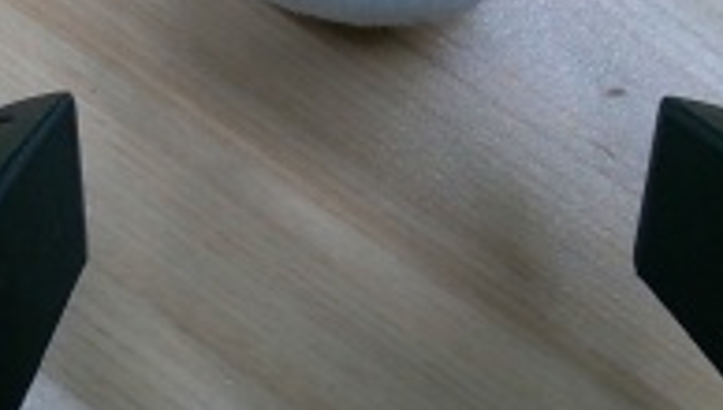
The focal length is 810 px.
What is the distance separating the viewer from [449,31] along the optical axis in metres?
0.124

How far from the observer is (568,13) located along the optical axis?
12.6cm

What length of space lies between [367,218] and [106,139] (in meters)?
0.040

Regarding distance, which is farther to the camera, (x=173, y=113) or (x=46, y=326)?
(x=173, y=113)

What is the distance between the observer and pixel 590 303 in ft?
0.406

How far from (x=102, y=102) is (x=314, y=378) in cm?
5.1

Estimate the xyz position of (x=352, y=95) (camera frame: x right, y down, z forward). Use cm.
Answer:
(-0.2, -1.7, 12.2)

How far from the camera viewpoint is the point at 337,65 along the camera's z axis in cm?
12.2

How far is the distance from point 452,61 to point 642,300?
45 millimetres

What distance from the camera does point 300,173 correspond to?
12.0cm

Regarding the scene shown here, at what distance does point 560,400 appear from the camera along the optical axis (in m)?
0.123

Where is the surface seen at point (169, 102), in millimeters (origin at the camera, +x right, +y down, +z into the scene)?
(-29, -15, 119)

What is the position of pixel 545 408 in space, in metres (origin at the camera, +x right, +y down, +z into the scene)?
(0.026, 0.029, 0.122)

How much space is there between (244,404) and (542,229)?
0.050m

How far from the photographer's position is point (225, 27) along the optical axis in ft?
0.394

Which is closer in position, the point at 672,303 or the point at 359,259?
the point at 672,303

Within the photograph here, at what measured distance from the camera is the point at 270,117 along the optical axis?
12.0 cm

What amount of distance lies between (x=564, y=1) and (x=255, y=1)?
4.8 cm

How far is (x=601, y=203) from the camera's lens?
0.409ft
